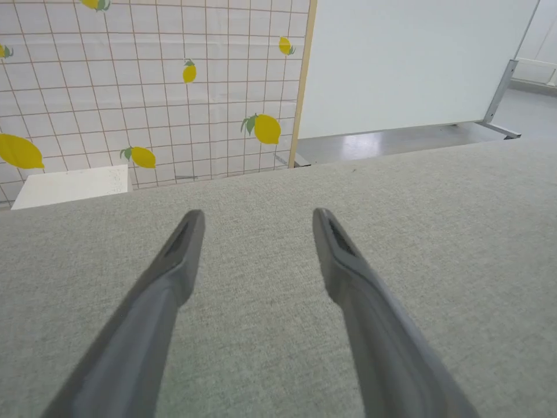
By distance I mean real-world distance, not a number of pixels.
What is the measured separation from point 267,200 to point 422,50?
3.796ft

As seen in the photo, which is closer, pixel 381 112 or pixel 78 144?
pixel 78 144

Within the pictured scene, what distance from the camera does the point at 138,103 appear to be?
60.7 cm

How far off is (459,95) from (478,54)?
0.171 metres

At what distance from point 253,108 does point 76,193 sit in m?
0.468

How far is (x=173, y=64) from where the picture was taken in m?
0.594

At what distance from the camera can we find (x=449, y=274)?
0.597ft

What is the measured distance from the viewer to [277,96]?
745 millimetres

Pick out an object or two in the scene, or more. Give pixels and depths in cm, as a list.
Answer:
- small white box (71, 185): 58.5 cm
- white panel (411, 64): 109.6 cm

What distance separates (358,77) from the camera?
1028 mm

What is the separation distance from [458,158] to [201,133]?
56.4cm

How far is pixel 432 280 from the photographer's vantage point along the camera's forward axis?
0.578 ft

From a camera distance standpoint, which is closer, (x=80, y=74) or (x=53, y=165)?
(x=80, y=74)

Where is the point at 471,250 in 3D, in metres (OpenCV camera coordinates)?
(0.129, 0.028, 0.203)

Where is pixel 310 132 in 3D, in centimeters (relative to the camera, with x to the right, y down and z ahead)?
(11.6, -28.8, 107.5)

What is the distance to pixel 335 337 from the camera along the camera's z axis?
139mm

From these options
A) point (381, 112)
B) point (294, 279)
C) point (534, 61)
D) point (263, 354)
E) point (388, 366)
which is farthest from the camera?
point (534, 61)

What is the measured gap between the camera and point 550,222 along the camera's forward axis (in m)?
0.242
